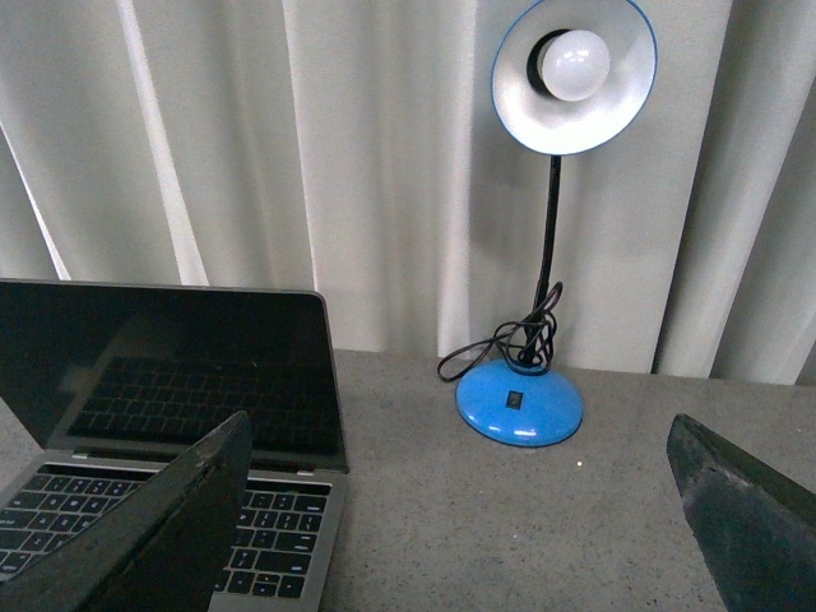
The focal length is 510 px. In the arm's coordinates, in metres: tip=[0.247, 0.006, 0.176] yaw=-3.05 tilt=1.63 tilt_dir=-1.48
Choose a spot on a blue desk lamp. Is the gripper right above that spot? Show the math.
Blue desk lamp: pixel (520, 406)
Going straight down, the gripper lands: below the image
Error right in the image ≈ 0.101 m
Error up in the image ≈ 0.346 m
Image right, in the arm's axes = (cos(yaw), sin(yaw)) = (cos(-3.05), sin(-3.05)) = (-0.996, -0.091)
Image up, in the arm's axes = (-sin(yaw), cos(yaw)) = (0.091, -0.996)
Move = error right × image right + error up × image up = 0.101 × (-0.996, -0.091) + 0.346 × (0.091, -0.996) = (-0.069, -0.354) m
Target = tip + move = (0.247, 0.006) + (-0.069, -0.354) = (0.178, -0.348) m
Distance to move = √((-0.069)² + (-0.354)²) = 0.361 m
Lined up (within 0.02 m)? 0.361 ≥ 0.02, so no
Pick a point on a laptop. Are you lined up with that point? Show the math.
Laptop: pixel (167, 394)
Going straight down, the gripper lands: below the image
Error right in the image ≈ -0.212 m
Error up in the image ≈ 0.261 m
Image right, in the arm's axes = (cos(yaw), sin(yaw)) = (cos(-3.05), sin(-3.05)) = (-0.996, -0.091)
Image up, in the arm's axes = (-sin(yaw), cos(yaw)) = (0.091, -0.996)
Move = error right × image right + error up × image up = -0.212 × (-0.996, -0.091) + 0.261 × (0.091, -0.996) = (0.235, -0.241) m
Target = tip + move = (0.247, 0.006) + (0.235, -0.241) = (0.482, -0.235) m
Distance to move = √(0.235² + (-0.241)²) = 0.337 m
Lined up (within 0.02 m)? 0.337 ≥ 0.02, so no
